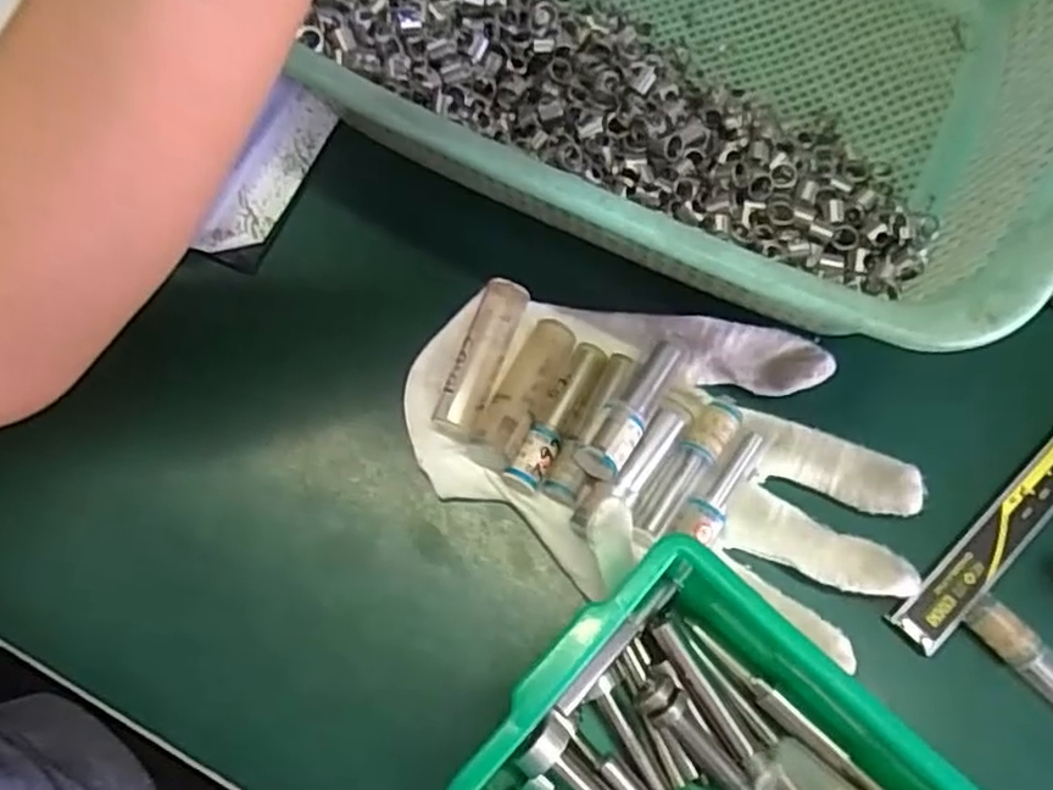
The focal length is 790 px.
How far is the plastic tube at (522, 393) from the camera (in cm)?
27.9
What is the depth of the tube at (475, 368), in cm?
28.3
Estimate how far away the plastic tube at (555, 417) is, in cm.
28.0
